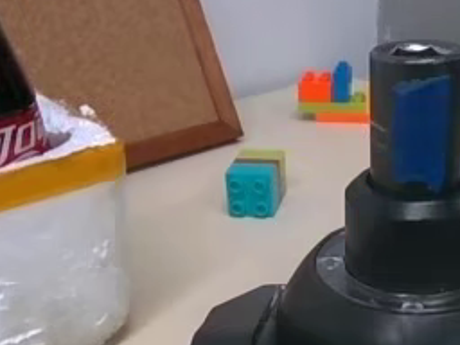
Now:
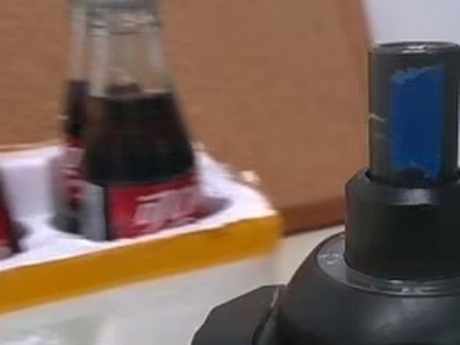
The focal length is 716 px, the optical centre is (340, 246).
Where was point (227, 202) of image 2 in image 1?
[69, 135]
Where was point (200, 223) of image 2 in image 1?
[46, 155]
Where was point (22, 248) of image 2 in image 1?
out of view
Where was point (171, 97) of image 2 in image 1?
[0, 36]
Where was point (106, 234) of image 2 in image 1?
out of view
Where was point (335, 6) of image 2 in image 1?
out of view
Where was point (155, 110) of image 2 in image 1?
out of view
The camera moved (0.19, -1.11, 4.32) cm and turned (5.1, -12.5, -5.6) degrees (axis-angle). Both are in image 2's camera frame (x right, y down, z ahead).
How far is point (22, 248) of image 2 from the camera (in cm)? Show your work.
Match in image 1: out of view, so can't triangulate
Depth by eye: about 27.7 cm
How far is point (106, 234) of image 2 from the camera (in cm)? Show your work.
Match in image 1: out of view, so can't triangulate
Depth by eye: about 30.2 cm
